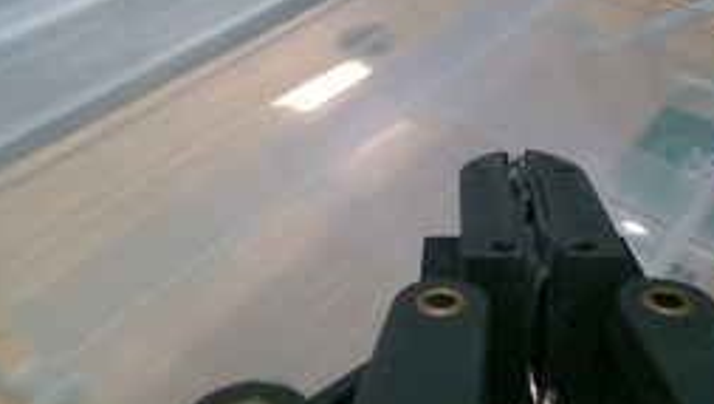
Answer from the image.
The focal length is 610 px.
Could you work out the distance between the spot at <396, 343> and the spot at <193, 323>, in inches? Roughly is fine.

12 inches

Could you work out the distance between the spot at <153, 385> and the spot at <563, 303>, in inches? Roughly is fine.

12 inches

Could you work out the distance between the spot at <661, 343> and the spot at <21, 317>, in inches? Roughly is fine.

15 inches

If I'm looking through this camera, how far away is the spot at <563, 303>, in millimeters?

77 millimeters

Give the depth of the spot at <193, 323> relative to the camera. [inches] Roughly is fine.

14 inches

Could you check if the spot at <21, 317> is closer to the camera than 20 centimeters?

no

